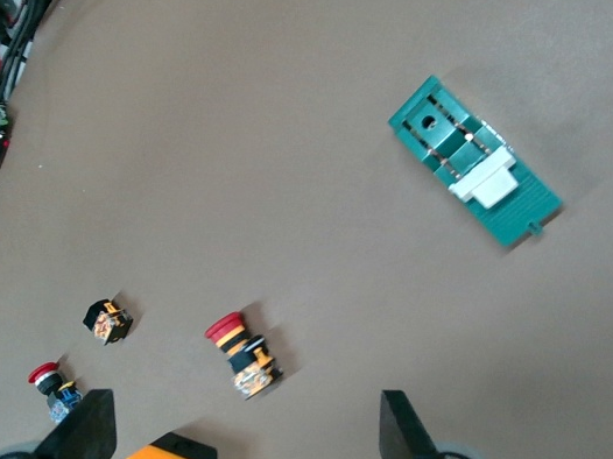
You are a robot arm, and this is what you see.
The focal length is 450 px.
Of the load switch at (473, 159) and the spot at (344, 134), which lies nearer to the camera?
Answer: the load switch at (473, 159)
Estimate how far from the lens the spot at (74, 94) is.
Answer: Around 0.530 meters.
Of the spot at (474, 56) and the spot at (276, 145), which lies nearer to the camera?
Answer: The spot at (474, 56) is closer.
